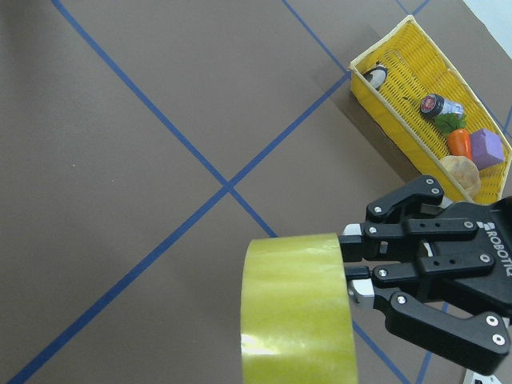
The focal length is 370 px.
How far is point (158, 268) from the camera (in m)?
0.420
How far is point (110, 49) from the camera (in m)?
0.494
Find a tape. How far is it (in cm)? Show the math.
Pixel: (298, 338)
Opposite edges: (241, 316), (349, 308)
Span in pixels = √((349 − 241)² + (316 − 308)²) = 108 px
Actual span ≈ 5.1 cm
Distance from the camera = focal length × actual span ÷ span in pixels = 370 × 5.1 ÷ 108 = 17.5 cm
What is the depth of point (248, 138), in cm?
55.4
